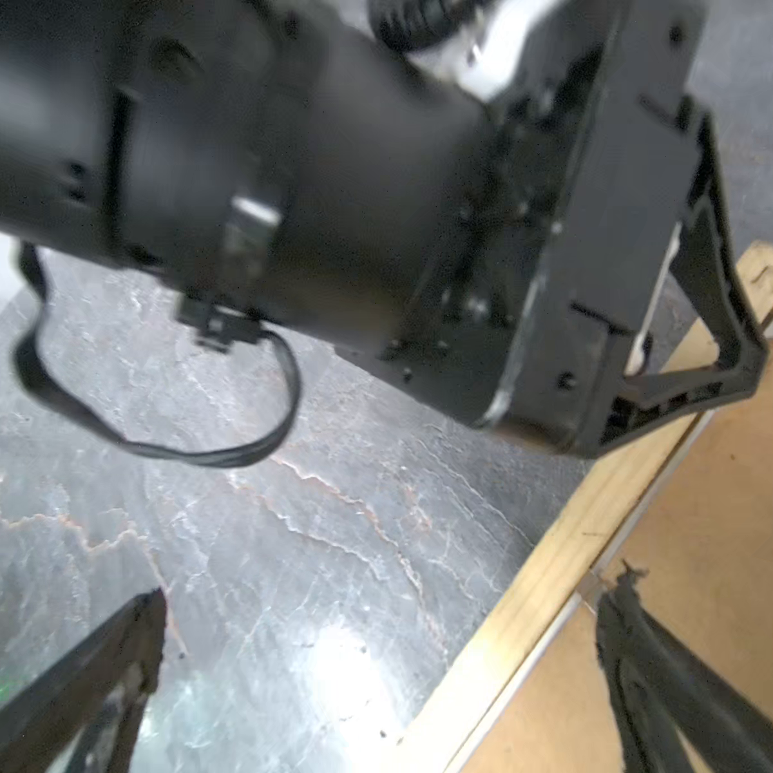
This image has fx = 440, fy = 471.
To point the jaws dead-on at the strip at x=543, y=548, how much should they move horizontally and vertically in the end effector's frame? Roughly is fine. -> 0.05 m to the right and 0.02 m down
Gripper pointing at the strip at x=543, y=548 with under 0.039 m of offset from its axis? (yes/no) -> No
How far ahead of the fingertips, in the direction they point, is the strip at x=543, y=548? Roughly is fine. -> About 0.04 m
